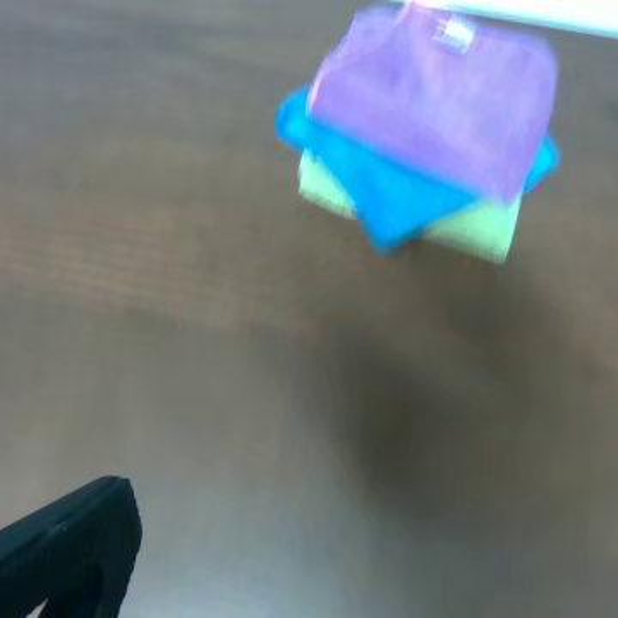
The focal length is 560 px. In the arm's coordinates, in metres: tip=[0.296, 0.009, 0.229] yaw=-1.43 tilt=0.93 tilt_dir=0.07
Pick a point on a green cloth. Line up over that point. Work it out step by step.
Green cloth: at (474, 230)
Where the gripper would land: (341, 566)
Offset right in the image ≈ 0.079 m
Offset up in the image ≈ 0.210 m
Image right, in the arm's axes = (cos(yaw), sin(yaw)) = (cos(-1.43), sin(-1.43)) = (0.140, -0.990)
Image up, in the arm's axes = (-sin(yaw), cos(yaw)) = (0.990, 0.140)
Move = offset right * image right + offset up * image up = 0.079 * (0.140, -0.990) + 0.210 * (0.990, 0.140) = (0.219, -0.049) m
New position = tip + move = (0.296, 0.009) + (0.219, -0.049) = (0.515, -0.040) m
Length of the move = sqrt(0.219^2 + (-0.049)^2) = 0.224 m
Lined up already (within 0.02 m)? 0.224 >= 0.02, so no
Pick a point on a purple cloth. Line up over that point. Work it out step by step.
Purple cloth: at (436, 83)
Where the gripper would land: (341, 566)
Offset right in the image ≈ 0.046 m
Offset up in the image ≈ 0.287 m
Image right, in the arm's axes = (cos(yaw), sin(yaw)) = (cos(-1.43), sin(-1.43)) = (0.140, -0.990)
Image up, in the arm's axes = (-sin(yaw), cos(yaw)) = (0.990, 0.140)
Move = offset right * image right + offset up * image up = 0.046 * (0.140, -0.990) + 0.287 * (0.990, 0.140) = (0.291, -0.005) m
New position = tip + move = (0.296, 0.009) + (0.291, -0.005) = (0.587, 0.004) m
Length of the move = sqrt(0.291^2 + (-0.005)^2) = 0.291 m
Lined up already (within 0.02 m)? 0.291 >= 0.02, so no
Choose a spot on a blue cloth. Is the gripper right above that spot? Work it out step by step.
Blue cloth: at (402, 198)
Where the gripper would land: (341, 566)
Offset right in the image ≈ 0.026 m
Offset up in the image ≈ 0.207 m
Image right, in the arm's axes = (cos(yaw), sin(yaw)) = (cos(-1.43), sin(-1.43)) = (0.140, -0.990)
Image up, in the arm's axes = (-sin(yaw), cos(yaw)) = (0.990, 0.140)
Move = offset right * image right + offset up * image up = 0.026 * (0.140, -0.990) + 0.207 * (0.990, 0.140) = (0.209, 0.003) m
New position = tip + move = (0.296, 0.009) + (0.209, 0.003) = (0.505, 0.012) m
Length of the move = sqrt(0.209^2 + 0.003^2) = 0.209 m
Lined up (within 0.02 m)? 0.209 >= 0.02, so no
